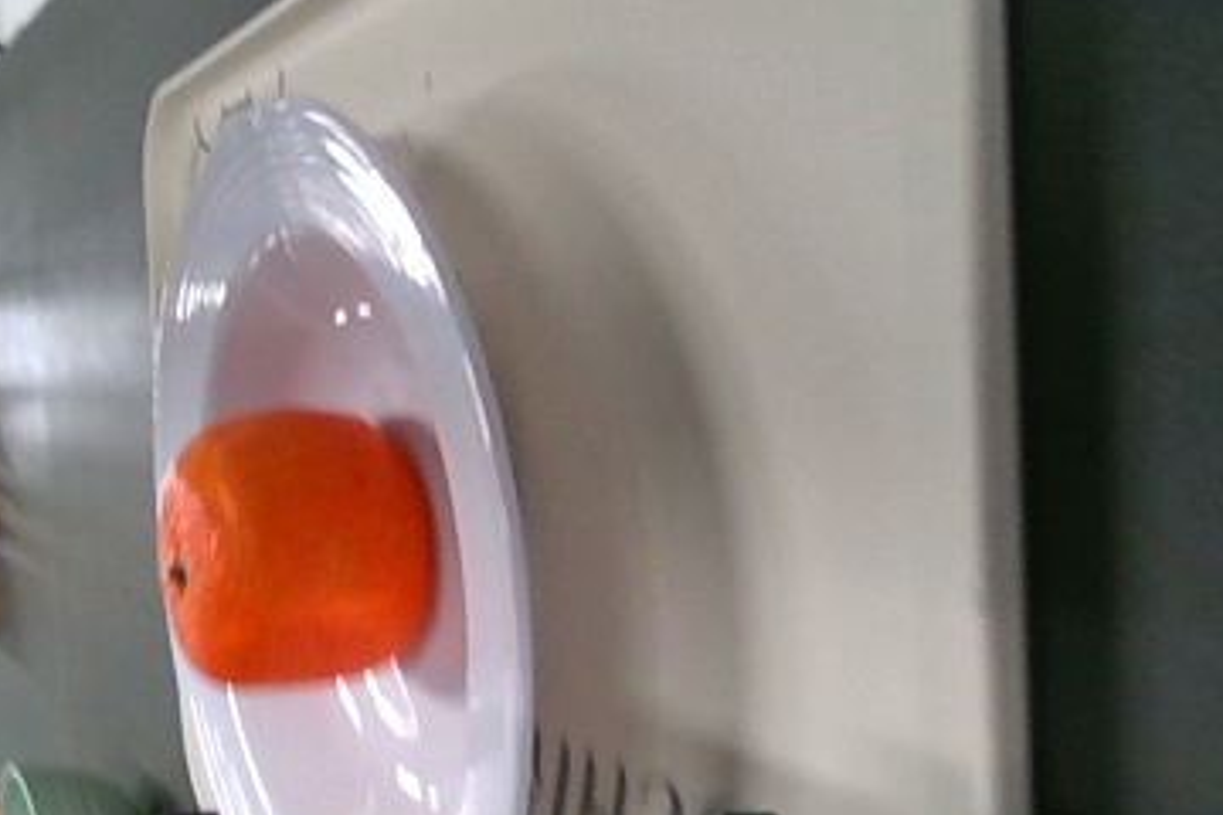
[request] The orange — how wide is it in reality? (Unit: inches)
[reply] About 2.4 inches
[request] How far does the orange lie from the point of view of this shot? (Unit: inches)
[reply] About 11.4 inches
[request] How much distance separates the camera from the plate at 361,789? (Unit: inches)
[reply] About 13.6 inches
